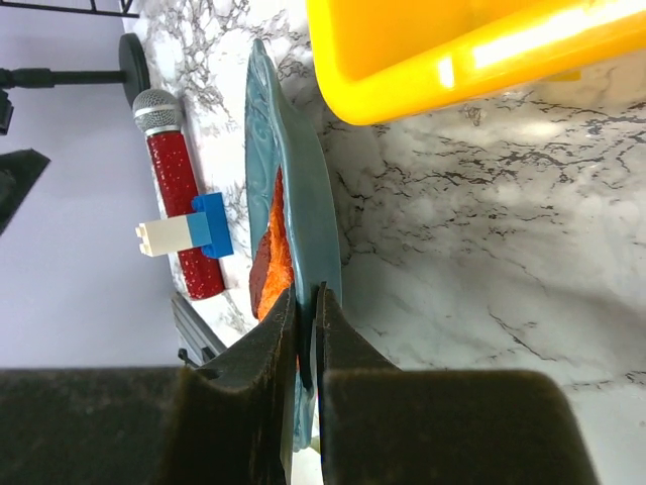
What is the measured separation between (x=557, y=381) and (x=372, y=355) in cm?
9.9

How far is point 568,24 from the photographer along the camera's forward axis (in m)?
0.061

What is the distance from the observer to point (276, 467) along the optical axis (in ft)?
0.233

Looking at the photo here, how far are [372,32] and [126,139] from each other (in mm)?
632

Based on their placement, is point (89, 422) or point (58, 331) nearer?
point (89, 422)

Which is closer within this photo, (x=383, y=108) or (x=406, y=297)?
(x=383, y=108)

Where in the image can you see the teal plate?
(303, 183)

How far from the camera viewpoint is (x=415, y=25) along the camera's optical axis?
121mm

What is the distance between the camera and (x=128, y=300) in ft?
2.294

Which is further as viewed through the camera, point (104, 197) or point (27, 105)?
point (104, 197)

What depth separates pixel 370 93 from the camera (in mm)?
100

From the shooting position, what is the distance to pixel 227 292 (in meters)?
0.454

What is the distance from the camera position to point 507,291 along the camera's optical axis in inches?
6.01

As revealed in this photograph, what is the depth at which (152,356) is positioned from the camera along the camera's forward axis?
75.0 centimetres

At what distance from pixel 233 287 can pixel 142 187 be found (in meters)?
0.346

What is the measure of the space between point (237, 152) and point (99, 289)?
1.571ft

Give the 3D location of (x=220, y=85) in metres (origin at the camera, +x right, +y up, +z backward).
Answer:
(-0.090, 0.136, -0.336)

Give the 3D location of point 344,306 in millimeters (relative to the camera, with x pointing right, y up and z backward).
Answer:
(12, -39, -252)
